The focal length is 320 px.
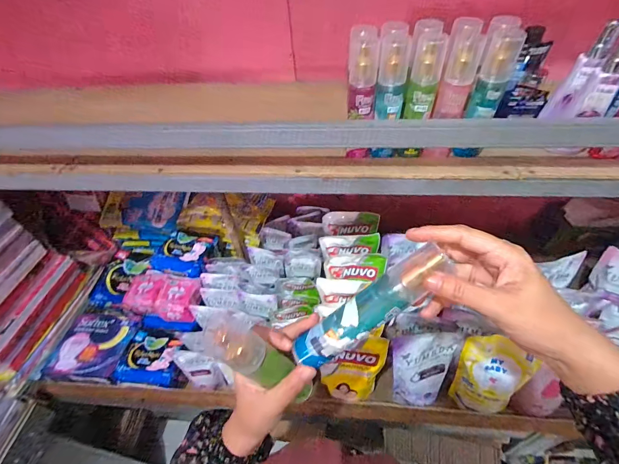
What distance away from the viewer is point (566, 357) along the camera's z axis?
0.226 meters

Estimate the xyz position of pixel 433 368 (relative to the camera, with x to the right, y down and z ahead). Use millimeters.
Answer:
(223, 245, 570)

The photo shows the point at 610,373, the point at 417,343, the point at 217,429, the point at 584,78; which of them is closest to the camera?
the point at 610,373

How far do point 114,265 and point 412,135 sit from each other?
76.4 cm

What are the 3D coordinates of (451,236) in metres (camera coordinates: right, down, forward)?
(0.117, 0.003, 0.260)

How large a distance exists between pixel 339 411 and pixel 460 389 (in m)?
0.229

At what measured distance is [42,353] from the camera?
26.74 inches

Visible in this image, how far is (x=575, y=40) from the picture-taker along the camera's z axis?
0.596 m

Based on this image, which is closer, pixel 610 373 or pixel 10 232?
pixel 610 373

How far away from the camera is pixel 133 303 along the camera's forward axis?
682mm

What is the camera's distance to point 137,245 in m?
0.856

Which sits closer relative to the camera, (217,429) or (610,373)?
(610,373)

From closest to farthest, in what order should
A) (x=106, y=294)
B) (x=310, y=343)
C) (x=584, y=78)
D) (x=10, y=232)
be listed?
1. (x=310, y=343)
2. (x=584, y=78)
3. (x=10, y=232)
4. (x=106, y=294)

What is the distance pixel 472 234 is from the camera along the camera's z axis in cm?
25.6

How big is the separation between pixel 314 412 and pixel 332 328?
17.81 inches

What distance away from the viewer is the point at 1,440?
61.4cm

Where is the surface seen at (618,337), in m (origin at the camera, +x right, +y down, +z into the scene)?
(0.536, 0.183, 0.550)

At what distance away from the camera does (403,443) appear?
2.532 ft

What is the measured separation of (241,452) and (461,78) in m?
0.491

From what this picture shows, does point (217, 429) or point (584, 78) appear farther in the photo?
point (584, 78)

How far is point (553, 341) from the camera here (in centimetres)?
22.7

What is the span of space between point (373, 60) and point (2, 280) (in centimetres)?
80.0

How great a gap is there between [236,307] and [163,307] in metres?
0.150
